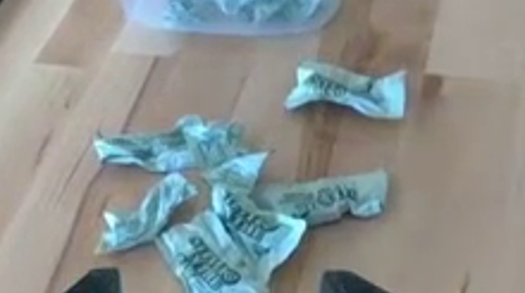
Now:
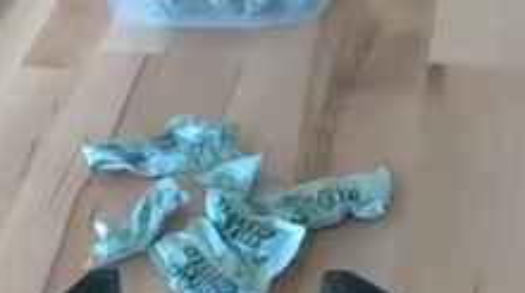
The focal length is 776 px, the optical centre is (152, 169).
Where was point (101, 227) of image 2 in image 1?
[110, 217]
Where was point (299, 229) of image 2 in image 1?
[300, 224]
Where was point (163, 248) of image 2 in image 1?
[170, 239]
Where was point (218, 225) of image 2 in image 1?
[223, 217]
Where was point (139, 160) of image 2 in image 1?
[148, 156]
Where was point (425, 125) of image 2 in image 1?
[422, 131]
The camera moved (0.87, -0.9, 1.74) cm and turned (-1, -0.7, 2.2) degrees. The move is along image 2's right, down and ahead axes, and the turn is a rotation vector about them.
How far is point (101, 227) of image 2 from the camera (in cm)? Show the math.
Match in image 1: (110, 217)
Lens distortion: small
With the camera's turn undone = (110, 217) rotated by (1, 0.7, -2.2) degrees = (121, 205)
Shift in y = 205 - 227 = -22 px
Pixels from centre = 205 - 169 = 36 px
Depth = (focal length * move down - pixels from centre * move ahead) / shift = (776 * (-0.9) - 36 * 1.74) / (-22) = (-698.4 - 62.64) / (-22) = -761.04 / (-22) = 34.6 cm
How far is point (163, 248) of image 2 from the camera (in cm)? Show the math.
Match in image 1: (170, 239)
Lens distortion: small
With the camera's turn undone = (170, 239) rotated by (1, 0.7, -2.2) degrees = (182, 224)
Shift in y = 224 - 248 = -24 px
Pixels from centre = 224 - 169 = 55 px
Depth = (focal length * move down - pixels from centre * move ahead) / shift = (776 * (-0.9) - 55 * 1.74) / (-24) = (-698.4 - 95.7) / (-24) = -794.1 / (-24) = 33.1 cm
